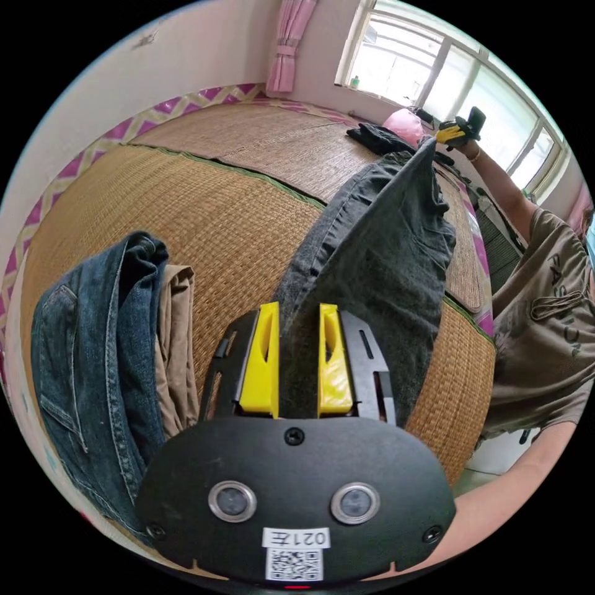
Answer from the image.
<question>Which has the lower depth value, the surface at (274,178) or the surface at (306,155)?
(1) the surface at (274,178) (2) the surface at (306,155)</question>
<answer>1</answer>
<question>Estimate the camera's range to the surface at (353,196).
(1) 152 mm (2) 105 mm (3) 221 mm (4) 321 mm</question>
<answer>4</answer>
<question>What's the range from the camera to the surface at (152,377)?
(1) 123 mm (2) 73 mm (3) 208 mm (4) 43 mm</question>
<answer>1</answer>
